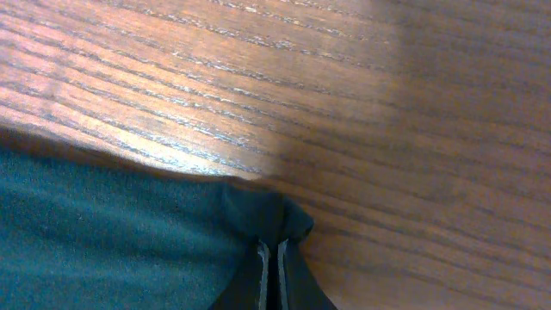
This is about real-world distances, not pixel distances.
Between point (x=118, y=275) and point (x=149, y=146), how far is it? 5.0cm.
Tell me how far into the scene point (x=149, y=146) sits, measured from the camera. 9.9cm.
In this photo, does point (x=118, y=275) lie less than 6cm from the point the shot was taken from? Nope.
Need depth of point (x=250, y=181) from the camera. 9.9cm.
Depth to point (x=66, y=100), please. 9.9cm.
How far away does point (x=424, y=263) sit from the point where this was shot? 9.8cm.
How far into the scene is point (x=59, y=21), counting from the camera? 9.8cm.
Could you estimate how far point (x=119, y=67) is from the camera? 9.8cm.
